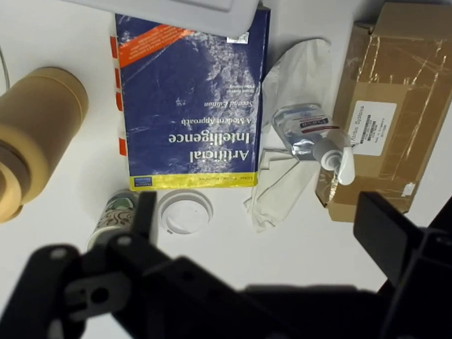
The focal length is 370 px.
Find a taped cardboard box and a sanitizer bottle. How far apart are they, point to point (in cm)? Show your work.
Taped cardboard box: at (409, 102), depth: about 47.3 cm
Sanitizer bottle: at (308, 129), depth: about 44.8 cm
Difference across the image: about 14.2 cm
Depth difference = 47.3 - 44.8 = 2.5 cm
Distance = sqrt(difference across the image^2 + depth difference^2) = sqrt(14.2^2 + 2.5^2) = 14.4 cm
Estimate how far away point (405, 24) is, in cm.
43.7
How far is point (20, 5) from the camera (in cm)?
44.9
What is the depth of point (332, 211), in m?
0.564
